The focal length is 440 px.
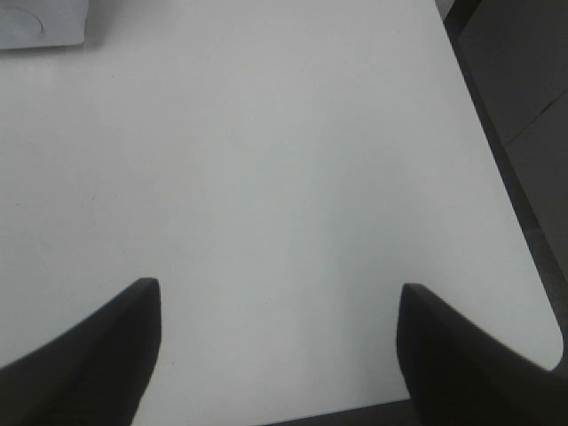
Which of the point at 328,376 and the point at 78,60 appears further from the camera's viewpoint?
the point at 78,60

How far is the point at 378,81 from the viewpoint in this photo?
42.7 centimetres

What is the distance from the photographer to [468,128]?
1.364 feet

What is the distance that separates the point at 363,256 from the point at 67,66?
31.4cm

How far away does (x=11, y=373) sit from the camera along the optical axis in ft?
0.231

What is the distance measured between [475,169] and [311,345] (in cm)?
21.4

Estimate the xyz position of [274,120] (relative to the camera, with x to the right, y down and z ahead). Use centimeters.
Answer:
(-0.8, -6.9, 40.3)

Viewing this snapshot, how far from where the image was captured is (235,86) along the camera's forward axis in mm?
412

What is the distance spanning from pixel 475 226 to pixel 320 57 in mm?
212

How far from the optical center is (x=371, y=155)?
0.397 meters

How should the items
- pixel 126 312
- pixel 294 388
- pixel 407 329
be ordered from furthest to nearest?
pixel 294 388
pixel 407 329
pixel 126 312

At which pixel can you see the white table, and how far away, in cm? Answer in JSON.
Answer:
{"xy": [266, 159], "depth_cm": 38.7}

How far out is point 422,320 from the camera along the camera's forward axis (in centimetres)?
10.6

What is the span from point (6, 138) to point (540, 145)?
1040 mm

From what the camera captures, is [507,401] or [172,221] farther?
[172,221]

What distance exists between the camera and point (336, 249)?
362 mm

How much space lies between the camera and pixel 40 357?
7.6cm

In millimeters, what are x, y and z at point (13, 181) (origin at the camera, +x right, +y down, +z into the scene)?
(-219, -12, 364)
